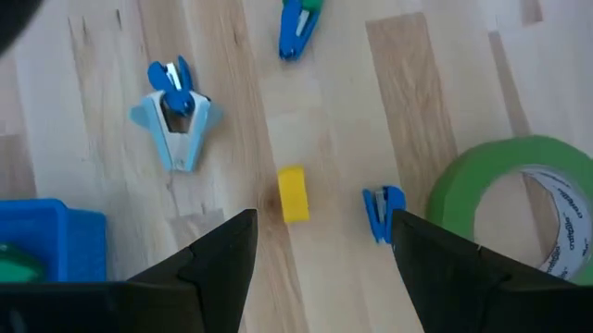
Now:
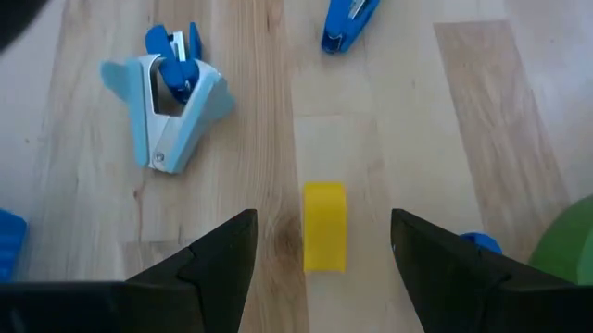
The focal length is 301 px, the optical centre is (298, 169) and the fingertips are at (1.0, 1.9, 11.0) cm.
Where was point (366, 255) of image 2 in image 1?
[323, 206]
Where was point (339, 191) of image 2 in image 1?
[300, 173]
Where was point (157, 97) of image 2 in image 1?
[167, 119]
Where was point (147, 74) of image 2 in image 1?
[158, 106]
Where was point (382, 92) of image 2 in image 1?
[328, 89]
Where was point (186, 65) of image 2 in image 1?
[183, 93]
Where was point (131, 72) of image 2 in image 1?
[147, 108]
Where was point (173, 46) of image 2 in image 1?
[169, 76]
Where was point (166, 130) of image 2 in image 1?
[180, 144]
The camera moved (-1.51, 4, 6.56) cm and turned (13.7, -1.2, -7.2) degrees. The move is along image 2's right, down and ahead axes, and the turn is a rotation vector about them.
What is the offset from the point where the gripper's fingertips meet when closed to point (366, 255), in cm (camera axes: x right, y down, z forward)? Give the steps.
In image 1: (323, 206)
Lens distortion: small
Corrected for the turn = (323, 206) rotated by (-13.7, 1.2, 7.2) degrees = (321, 286)
Parallax in x = 321 - 366 = -45 px
Pixels from centre = 321 - 298 = 23 px
Depth = (focal length * move right - pixels from centre * move ahead) / parallax = (301 * (-1.51) - 23 * 6.56) / (-45) = (-454.51 - 150.88) / (-45) = -605.39 / (-45) = 13.5 cm
Right of the camera = (x - centre x) * depth / focal length = (366 - 298) * 13.5 / 301 = 3.0 cm
Down from the camera = (y - centre y) * depth / focal length = (255 - 169) * 13.5 / 301 = 3.9 cm
From the fingertips = (right, down, depth) - fingertips = (3.0, 3.9, 13.5) - (1.0, 1.9, 11.0) = (2.0, 2.0, 2.5) cm
Between the fingers? no
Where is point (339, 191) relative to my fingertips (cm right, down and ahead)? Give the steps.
In image 1: (300, 173)
Lens distortion: small
Corrected for the turn = (300, 173) rotated by (-13.7, 1.2, 7.2) degrees = (301, 247)
Parallax in y = 247 - 191 = 56 px
Pixels from centre = 247 - 169 = 78 px
Depth = (focal length * move down - pixels from centre * move ahead) / parallax = (301 * 4 - 78 * 6.56) / 56 = (1204 - 511.68) / 56 = 692.32 / 56 = 12.4 cm
Right of the camera = (x - centre x) * depth / focal length = (339 - 298) * 12.4 / 301 = 1.7 cm
Down from the camera = (y - centre y) * depth / focal length = (191 - 169) * 12.4 / 301 = 0.9 cm
From the fingertips = (right, down, depth) - fingertips = (1.7, 0.9, 12.4) - (1.0, 1.9, 11.0) = (0.7, -1.0, 1.4) cm
Between the fingers? no
